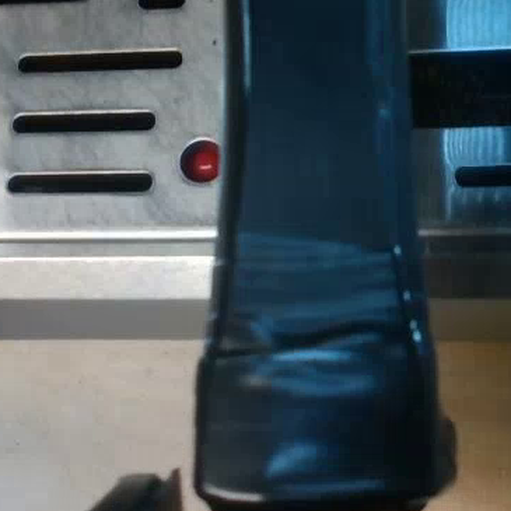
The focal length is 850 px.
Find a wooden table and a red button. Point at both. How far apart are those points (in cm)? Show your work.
Wooden table: pixel (17, 409), depth ≈ 26.2 cm
Red button: pixel (199, 158), depth ≈ 20.8 cm
Difference across the image ≈ 9.2 cm
Depth difference = 26.2 - 20.8 = 5.4 cm
Straight-line distance = √(difference across the image² + depth difference²) = √(9.2² + 5.4²) = 10.7 cm
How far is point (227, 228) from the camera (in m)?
0.093
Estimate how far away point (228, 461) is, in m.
0.087
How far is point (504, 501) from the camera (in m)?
0.242
